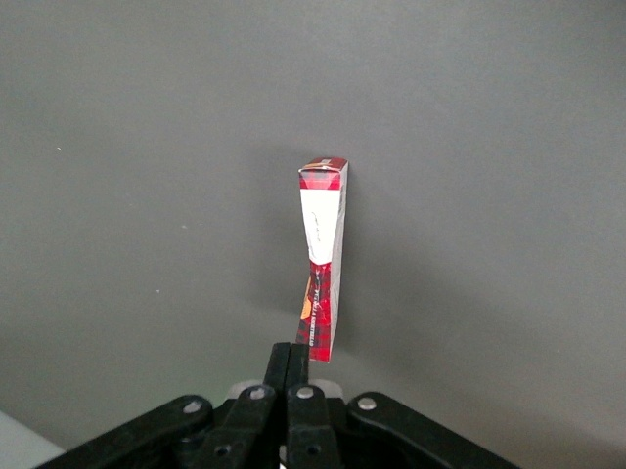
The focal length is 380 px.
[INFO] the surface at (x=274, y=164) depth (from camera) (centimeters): 47.1
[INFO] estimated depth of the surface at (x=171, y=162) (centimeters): 49.6
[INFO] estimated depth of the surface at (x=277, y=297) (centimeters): 52.4
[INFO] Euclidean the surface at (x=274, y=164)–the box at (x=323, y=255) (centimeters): 15.6
